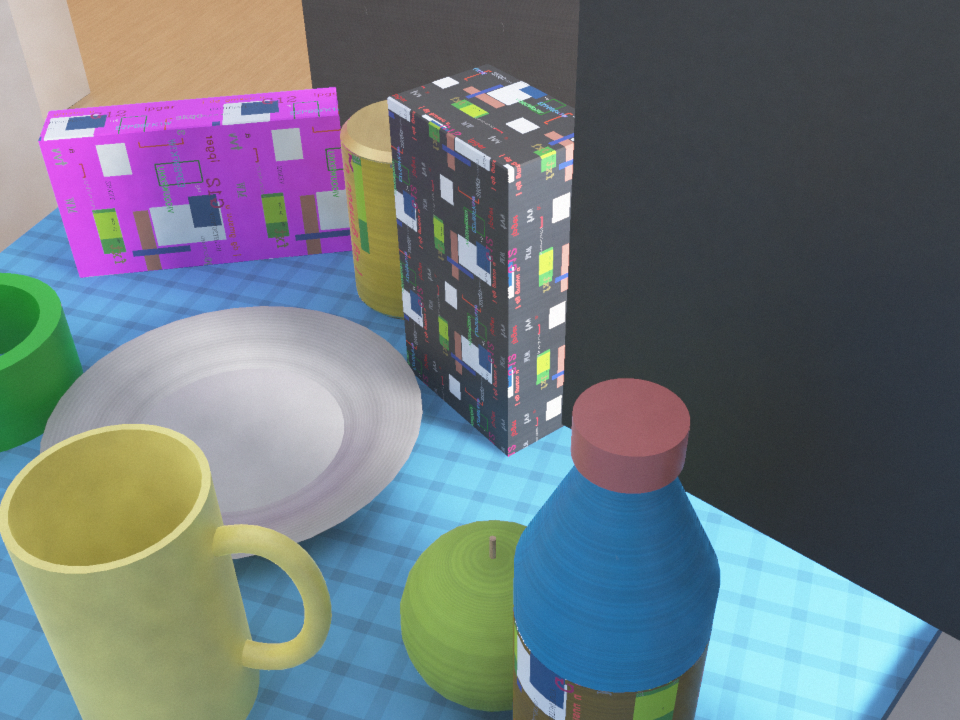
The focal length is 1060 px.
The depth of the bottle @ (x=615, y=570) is 11.0 inches.
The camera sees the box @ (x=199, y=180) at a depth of 25.1 inches.
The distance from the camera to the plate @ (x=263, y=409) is 22.1 inches.
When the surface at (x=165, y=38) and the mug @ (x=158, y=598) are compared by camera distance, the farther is the surface at (x=165, y=38).
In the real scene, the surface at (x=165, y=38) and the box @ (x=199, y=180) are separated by 81.5 inches, point to point.
